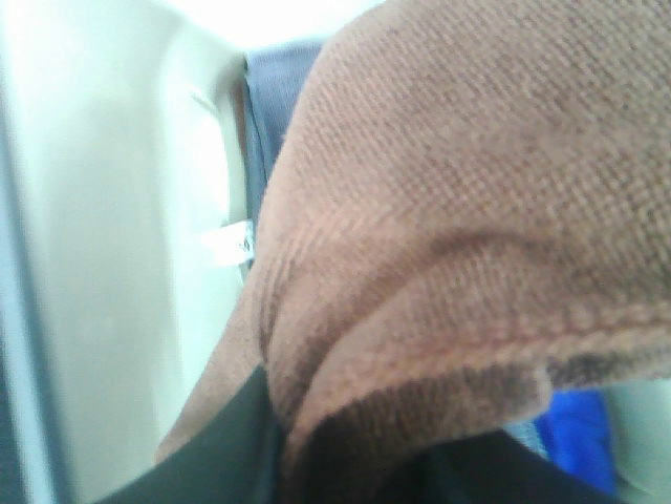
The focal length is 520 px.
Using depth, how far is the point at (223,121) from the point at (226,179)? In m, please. 0.043 metres.
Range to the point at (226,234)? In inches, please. 14.7 inches.
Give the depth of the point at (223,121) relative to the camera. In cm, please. 38.6 centimetres.
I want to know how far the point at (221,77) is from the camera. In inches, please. 15.1 inches.
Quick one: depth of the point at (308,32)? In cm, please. 37.9 centimetres.
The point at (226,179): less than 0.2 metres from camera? No.
